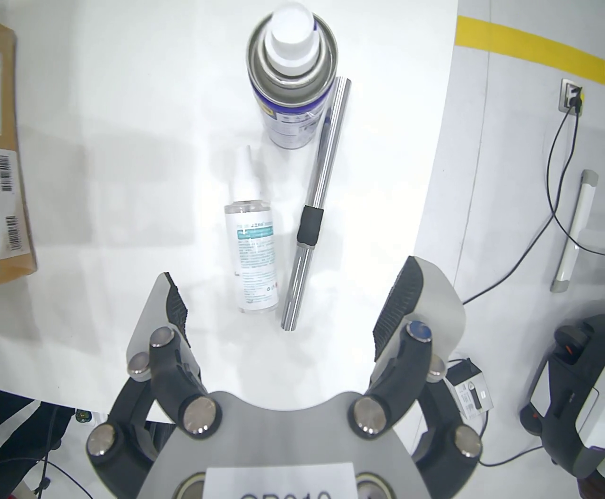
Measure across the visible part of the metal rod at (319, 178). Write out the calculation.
True size ≈ 23.4 cm
Endpoints: (286, 330), (342, 78)
Size in the image = √((342 − 286)² + (330 − 78)²) = 258 px
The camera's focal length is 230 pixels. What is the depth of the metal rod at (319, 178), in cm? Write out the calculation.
Distance = focal length × true size ÷ size in the image = 230 × 23.4 ÷ 258 = 20.9 cm
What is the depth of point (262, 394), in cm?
26.8
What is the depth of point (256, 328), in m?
0.248
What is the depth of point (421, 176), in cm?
21.1
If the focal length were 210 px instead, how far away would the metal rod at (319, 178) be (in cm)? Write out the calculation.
Distance = focal length × true size ÷ size in the image = 210 × 23.4 ÷ 258 = 19.0 cm
